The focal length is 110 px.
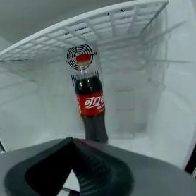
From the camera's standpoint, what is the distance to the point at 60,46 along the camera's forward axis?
239 millimetres

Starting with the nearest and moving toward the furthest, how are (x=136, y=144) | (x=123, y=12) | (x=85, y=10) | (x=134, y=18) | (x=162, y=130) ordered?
1. (x=123, y=12)
2. (x=134, y=18)
3. (x=162, y=130)
4. (x=85, y=10)
5. (x=136, y=144)

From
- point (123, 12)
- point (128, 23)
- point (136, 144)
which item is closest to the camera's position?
point (123, 12)

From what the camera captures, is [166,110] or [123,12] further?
[166,110]

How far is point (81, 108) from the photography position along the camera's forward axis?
0.230m

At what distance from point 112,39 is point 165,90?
0.607 feet

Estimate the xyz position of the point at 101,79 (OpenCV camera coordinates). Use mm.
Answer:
(12, -54, 310)

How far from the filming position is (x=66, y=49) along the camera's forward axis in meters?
0.286

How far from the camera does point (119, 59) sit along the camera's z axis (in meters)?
0.282

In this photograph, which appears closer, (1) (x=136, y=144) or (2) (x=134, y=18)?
(2) (x=134, y=18)

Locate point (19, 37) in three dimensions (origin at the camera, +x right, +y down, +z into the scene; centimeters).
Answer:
(-23.2, -18.3, 23.6)

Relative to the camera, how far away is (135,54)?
269 millimetres

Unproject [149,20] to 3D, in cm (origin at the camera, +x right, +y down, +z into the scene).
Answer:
(9.3, -12.8, 15.3)

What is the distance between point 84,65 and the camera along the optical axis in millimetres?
219

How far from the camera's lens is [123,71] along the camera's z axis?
0.955 ft

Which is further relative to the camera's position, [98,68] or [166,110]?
[98,68]

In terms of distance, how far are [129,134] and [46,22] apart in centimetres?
42.1

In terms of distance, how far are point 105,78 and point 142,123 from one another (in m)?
0.175

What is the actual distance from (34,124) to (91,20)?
1.131 feet

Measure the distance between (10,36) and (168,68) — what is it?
38.2 centimetres

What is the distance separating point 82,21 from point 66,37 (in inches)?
2.70

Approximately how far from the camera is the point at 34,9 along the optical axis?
0.544ft

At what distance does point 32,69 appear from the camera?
31.3 cm
